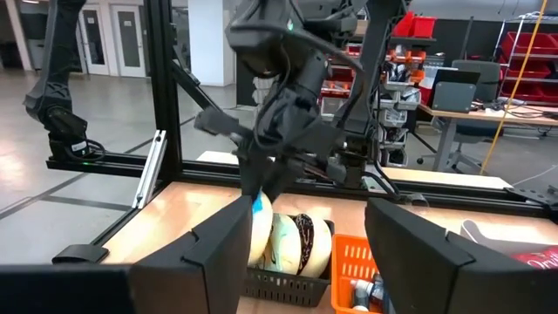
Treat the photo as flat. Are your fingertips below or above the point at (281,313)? above
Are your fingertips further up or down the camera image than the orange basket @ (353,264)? up
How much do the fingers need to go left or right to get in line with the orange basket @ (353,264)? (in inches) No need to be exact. 3 right
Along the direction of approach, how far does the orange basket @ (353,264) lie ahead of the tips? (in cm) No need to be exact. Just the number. 18
